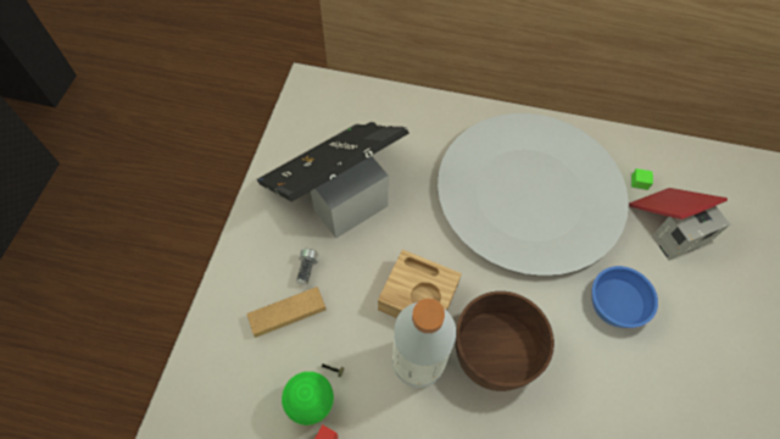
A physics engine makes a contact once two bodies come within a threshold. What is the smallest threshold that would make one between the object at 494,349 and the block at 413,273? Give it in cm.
2
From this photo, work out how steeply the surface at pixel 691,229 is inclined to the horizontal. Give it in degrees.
0
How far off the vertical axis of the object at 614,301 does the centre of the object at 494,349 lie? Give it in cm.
17
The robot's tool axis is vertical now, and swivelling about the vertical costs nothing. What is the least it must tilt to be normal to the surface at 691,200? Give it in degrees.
48
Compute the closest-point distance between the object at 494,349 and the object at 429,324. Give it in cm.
1
